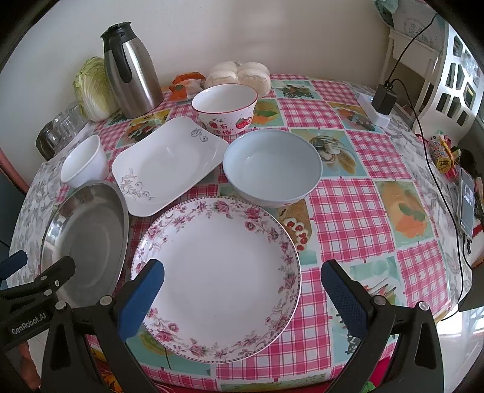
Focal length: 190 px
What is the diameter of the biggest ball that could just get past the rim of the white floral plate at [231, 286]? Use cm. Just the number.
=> 17
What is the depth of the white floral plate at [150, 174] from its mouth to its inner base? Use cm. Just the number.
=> 2
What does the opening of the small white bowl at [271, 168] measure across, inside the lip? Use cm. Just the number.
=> 11
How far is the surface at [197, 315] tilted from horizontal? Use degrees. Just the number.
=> 5
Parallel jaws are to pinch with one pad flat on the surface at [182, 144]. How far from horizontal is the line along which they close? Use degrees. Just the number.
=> 81
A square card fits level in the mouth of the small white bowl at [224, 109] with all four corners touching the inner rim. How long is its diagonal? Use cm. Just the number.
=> 11
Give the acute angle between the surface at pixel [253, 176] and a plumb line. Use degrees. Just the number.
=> 80
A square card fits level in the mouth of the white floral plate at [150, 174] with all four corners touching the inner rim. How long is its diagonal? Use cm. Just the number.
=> 18
